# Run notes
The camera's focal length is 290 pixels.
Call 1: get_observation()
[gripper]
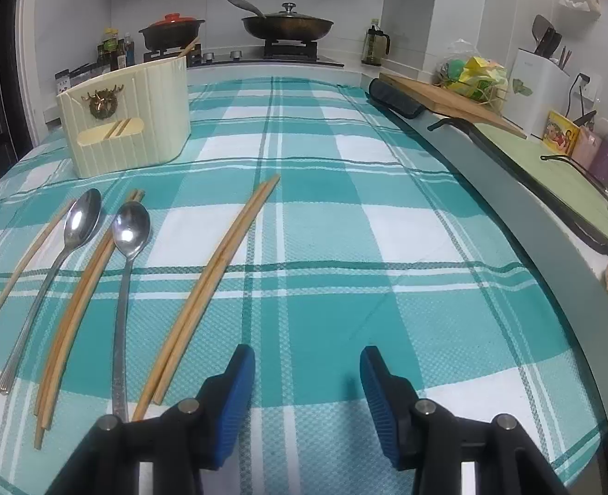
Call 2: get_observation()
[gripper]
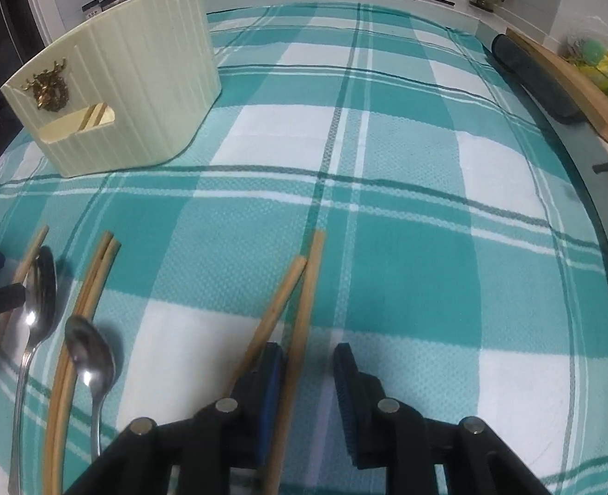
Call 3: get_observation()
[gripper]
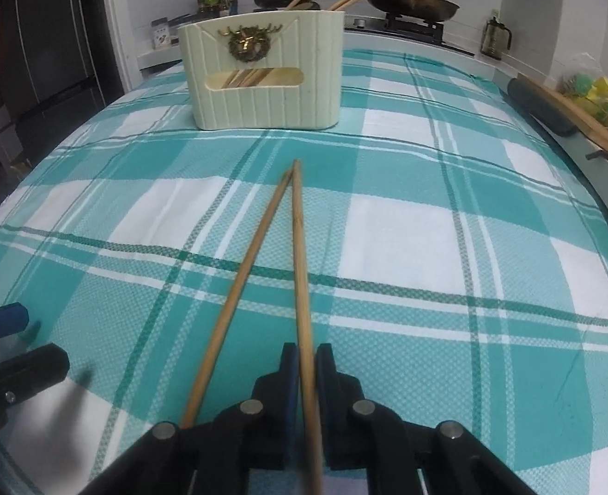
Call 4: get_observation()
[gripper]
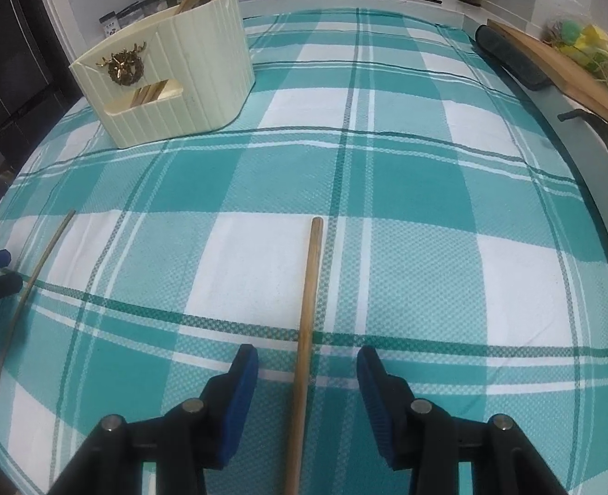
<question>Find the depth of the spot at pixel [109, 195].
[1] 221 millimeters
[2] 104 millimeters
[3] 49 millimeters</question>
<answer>1</answer>
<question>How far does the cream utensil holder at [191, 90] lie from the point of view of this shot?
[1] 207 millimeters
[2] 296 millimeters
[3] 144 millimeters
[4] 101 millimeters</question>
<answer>1</answer>
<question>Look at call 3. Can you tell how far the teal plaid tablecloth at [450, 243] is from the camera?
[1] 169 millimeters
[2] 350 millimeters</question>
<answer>1</answer>
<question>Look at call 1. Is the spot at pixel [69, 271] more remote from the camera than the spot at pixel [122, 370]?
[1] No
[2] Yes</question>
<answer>2</answer>
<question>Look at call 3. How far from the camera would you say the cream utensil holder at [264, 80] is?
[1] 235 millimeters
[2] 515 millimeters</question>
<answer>1</answer>
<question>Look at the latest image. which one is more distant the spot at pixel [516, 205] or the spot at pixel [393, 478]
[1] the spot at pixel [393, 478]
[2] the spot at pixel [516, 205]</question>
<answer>2</answer>
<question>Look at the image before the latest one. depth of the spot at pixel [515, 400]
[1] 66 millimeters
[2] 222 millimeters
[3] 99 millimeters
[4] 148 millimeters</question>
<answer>3</answer>
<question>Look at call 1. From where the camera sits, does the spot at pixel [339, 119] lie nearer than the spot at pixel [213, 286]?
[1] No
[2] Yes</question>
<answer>1</answer>
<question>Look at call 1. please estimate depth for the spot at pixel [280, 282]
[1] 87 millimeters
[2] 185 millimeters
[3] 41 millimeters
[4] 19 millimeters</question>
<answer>2</answer>
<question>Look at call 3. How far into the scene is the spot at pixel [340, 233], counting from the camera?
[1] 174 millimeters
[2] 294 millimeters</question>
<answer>1</answer>
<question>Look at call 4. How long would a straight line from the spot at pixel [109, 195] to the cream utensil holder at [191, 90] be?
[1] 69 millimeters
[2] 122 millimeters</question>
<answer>2</answer>
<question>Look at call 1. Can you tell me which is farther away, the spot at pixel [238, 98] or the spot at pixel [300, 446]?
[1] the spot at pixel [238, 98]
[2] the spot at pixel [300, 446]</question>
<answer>1</answer>
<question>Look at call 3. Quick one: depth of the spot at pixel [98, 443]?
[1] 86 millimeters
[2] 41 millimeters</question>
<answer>1</answer>
